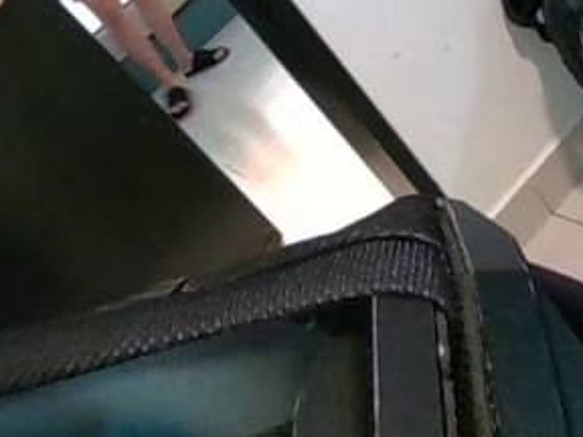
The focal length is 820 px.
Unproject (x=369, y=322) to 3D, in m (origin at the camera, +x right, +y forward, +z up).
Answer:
(0.008, 0.083, -0.010)

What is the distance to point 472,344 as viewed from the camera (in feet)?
0.26

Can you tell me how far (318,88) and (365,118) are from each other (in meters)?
0.09

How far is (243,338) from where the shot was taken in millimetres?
91

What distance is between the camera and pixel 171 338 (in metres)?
0.09

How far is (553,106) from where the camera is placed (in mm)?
1309

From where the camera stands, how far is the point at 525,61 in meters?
1.27

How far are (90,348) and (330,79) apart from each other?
1075mm

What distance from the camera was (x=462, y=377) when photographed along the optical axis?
76 mm

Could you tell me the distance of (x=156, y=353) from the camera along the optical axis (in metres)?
0.10

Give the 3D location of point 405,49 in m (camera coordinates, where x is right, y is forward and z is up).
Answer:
(0.168, 1.179, 0.248)

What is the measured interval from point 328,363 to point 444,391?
0.01 m

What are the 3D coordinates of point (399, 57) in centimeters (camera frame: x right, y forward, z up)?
(15.9, 117.9, 23.6)

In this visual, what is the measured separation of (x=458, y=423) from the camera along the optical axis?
2.87 inches

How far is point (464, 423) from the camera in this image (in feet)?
0.24
